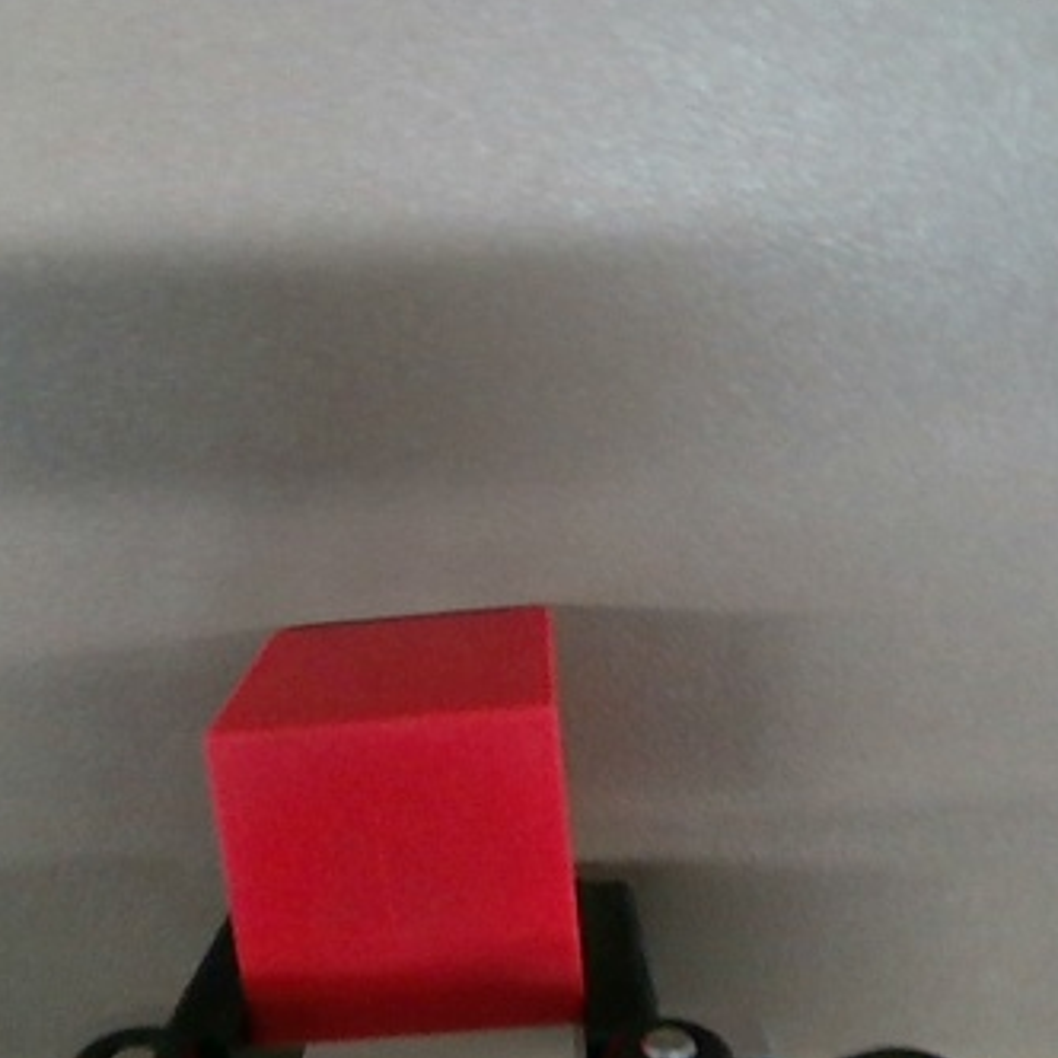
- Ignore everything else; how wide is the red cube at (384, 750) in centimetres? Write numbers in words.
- Three centimetres.
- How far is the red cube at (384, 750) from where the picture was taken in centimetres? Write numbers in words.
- Twelve centimetres.
